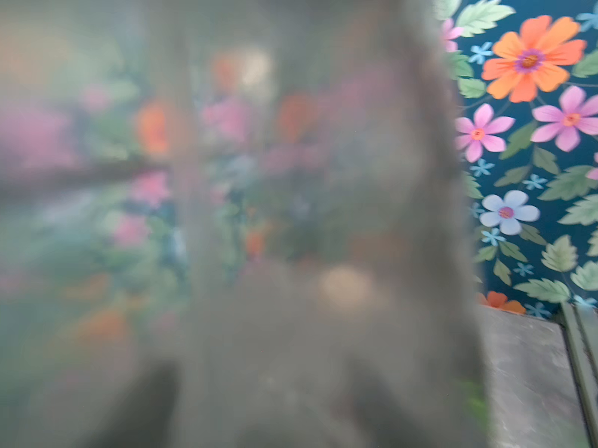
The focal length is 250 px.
Q: Find the real distance, not the image one, between the spot at (523, 72) and the spot at (501, 128).
(A) 0.043 m (B) 0.083 m (C) 0.022 m (D) 0.011 m
A: B
Q: Estimate the real-world distance between the spot at (530, 15) and the spot at (505, 21).
(A) 0.016 m (B) 0.030 m
A: B
Q: Along the viewing direction, how far away is the spot at (515, 369)?
(A) 0.109 m (B) 0.460 m (C) 0.224 m (D) 0.944 m
A: B
Q: How far from the camera would you say the spot at (552, 199) is?
(A) 0.840 m (B) 0.517 m
A: B
Q: Let me check the distance from the spot at (552, 199) to the spot at (527, 309).
(A) 0.062 m (B) 0.119 m (C) 0.228 m
A: C
Q: Which would the camera see as farther away: the spot at (523, 72) or the spot at (527, 309)?
(A) the spot at (527, 309) (B) the spot at (523, 72)
A: A
